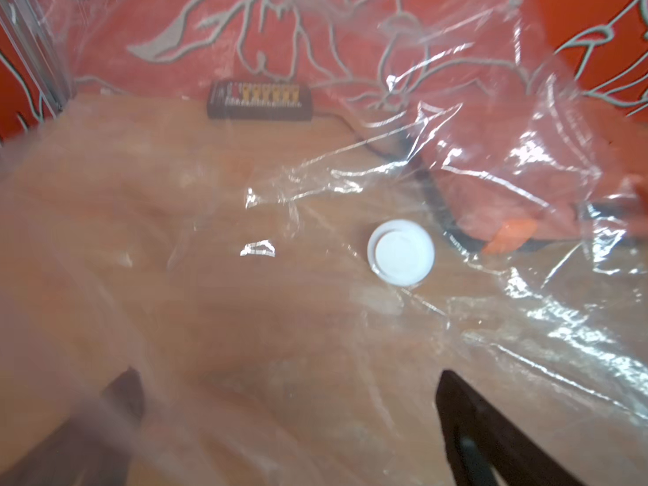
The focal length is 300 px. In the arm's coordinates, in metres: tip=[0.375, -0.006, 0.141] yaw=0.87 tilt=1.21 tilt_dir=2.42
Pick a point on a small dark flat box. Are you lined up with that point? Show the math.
Small dark flat box: pixel (257, 100)
Spot straight below the gripper: (277, 447)
Offset right in the picture ≈ -0.032 m
Offset up in the picture ≈ 0.358 m
Picture right, in the arm's axes = (cos(yaw), sin(yaw)) = (cos(0.87), sin(0.87)) = (0.645, 0.764)
Picture up, in the arm's axes = (-sin(yaw), cos(yaw)) = (-0.764, 0.645)
Move = offset right · picture right + offset up · picture up = -0.032 · (0.645, 0.764) + 0.358 · (-0.764, 0.645) = (-0.294, 0.206) m
Target = tip + move = (0.375, -0.006) + (-0.294, 0.206) = (0.081, 0.200) m
Distance to move = √((-0.294)² + 0.206²) = 0.359 m
Lined up (within 0.02 m)? 0.359 ≥ 0.02, so no
